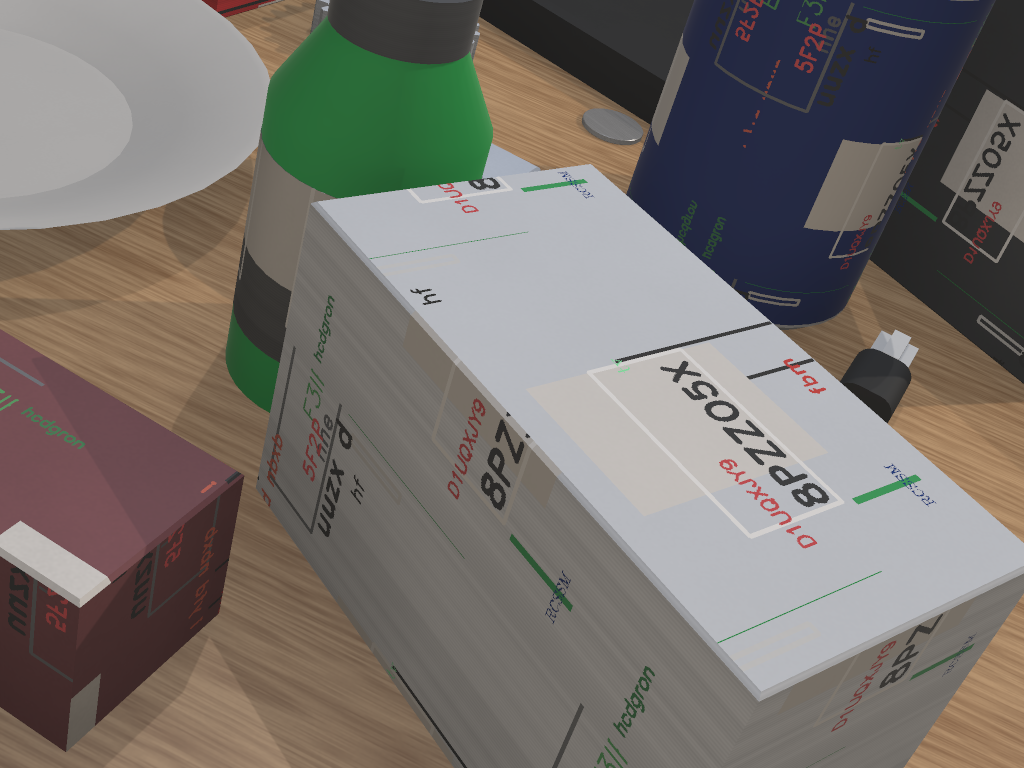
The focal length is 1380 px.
distance camera the coin at pixel (612,126)
A. 47 cm
B. 97 cm
C. 199 cm
D. 409 cm
A
what depth is the plug at pixel (882,373) at
A. 38 cm
B. 69 cm
A
Q: distance between point (778,121) and point (807,291)?
A. 12 cm
B. 17 cm
C. 5 cm
D. 8 cm
C
In this image, which is closer: point (328,155) or point (919,178)?
A. point (328,155)
B. point (919,178)
A
When you look at this photo, can you tell me which of the two, point (807,291) or point (433,507), is positioned farther away from the camera that took it?
A. point (807,291)
B. point (433,507)
A
